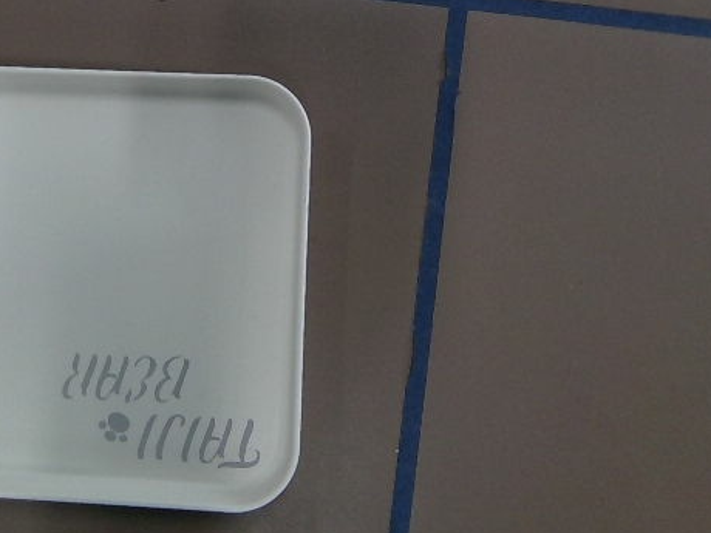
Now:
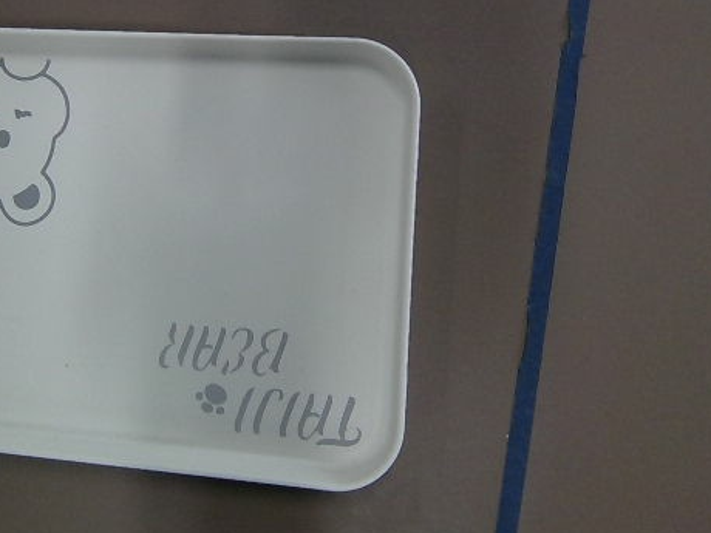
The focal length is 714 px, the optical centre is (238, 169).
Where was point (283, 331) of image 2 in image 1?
[184, 358]
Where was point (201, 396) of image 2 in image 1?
[104, 425]
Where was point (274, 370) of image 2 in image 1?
[176, 396]
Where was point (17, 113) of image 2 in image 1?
out of view
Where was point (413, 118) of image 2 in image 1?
[305, 151]
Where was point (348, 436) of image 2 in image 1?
[247, 458]
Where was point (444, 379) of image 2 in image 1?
[337, 399]
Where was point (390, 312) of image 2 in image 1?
[286, 336]
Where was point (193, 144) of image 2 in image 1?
[96, 177]
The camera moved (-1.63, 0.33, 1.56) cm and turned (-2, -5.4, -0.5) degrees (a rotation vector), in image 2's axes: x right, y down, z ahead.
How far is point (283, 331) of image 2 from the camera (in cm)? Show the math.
In image 1: (184, 358)
Lens distortion: small
Corrected for the turn = (184, 358) rotated by (2, 5.4, 0.5) degrees = (250, 331)
Parallax in x = 250 - 283 = -33 px
Pixels from centre = 250 - 238 = 12 px
Depth = (focal length * move right - pixels from centre * move ahead) / parallax = (714 * (-1.63) - 12 * 1.56) / (-33) = (-1163.82 - 18.72) / (-33) = -1182.54 / (-33) = 35.8 cm
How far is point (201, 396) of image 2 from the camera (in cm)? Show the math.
In image 1: (104, 425)
Lens distortion: small
Corrected for the turn = (104, 425) rotated by (2, 5.4, 0.5) degrees = (172, 393)
Parallax in x = 172 - 201 = -29 px
Pixels from centre = 172 - 238 = -66 px
Depth = (focal length * move right - pixels from centre * move ahead) / parallax = (714 * (-1.63) - (-66) * 1.56) / (-29) = (-1163.82 - (-102.96)) / (-29) = -1060.86 / (-29) = 36.6 cm
